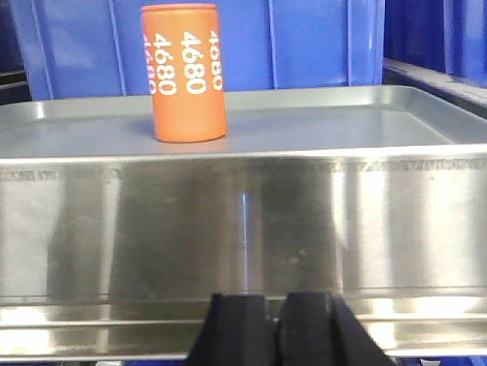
What's the grasp width for the orange capacitor?

0.046m

What's your best estimate of how long the orange capacitor is?

0.082m

What's the z-distance of the orange capacitor from the camera?

0.306m

